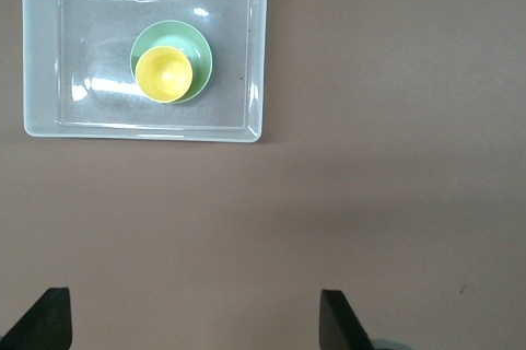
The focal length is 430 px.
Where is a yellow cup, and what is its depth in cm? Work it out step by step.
Pixel: (164, 68)
Edge pixels: (164, 46), (164, 102)
Apparent size = 102 − 46 = 56 px
Actual size ≈ 7.6 cm
Distance = focal length × actual size ÷ apparent size = 430 × 7.6 ÷ 56 = 58.4 cm
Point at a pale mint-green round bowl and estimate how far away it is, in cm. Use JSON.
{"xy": [171, 33], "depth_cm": 65.4}
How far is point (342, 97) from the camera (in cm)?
66.7
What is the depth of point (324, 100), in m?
0.67
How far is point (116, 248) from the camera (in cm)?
68.7
